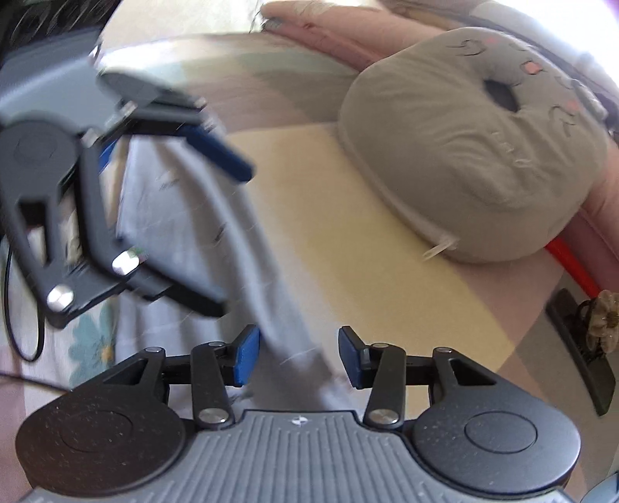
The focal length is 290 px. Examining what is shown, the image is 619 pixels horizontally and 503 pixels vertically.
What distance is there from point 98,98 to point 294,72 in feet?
1.599

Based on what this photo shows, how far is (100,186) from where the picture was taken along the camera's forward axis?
90mm

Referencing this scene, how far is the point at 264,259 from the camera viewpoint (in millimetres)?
211

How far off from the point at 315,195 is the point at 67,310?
0.761 feet

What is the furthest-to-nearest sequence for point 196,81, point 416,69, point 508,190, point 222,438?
point 196,81 → point 416,69 → point 508,190 → point 222,438

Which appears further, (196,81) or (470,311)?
(196,81)

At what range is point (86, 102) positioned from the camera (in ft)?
0.326

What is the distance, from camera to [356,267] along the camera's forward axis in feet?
0.736

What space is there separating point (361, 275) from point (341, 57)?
2.187ft

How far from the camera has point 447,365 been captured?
0.254 feet

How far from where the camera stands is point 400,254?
0.781 feet

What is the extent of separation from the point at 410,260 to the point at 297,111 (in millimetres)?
272

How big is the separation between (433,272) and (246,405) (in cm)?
18.2

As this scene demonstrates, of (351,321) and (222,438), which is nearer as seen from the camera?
(222,438)

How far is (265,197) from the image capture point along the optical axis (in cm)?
25.5

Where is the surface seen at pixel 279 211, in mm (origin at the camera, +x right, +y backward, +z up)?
(-18, -247, 48)

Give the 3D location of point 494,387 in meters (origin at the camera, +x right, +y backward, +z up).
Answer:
(0.052, -0.060, -0.033)

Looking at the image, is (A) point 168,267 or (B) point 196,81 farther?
(B) point 196,81

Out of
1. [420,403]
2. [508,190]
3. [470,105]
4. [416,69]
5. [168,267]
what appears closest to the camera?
[168,267]

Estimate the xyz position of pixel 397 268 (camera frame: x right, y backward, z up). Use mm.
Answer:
(80, -229, -1)

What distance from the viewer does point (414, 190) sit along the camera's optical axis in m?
0.246

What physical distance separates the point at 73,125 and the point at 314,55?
715 millimetres

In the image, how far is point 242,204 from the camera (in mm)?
235
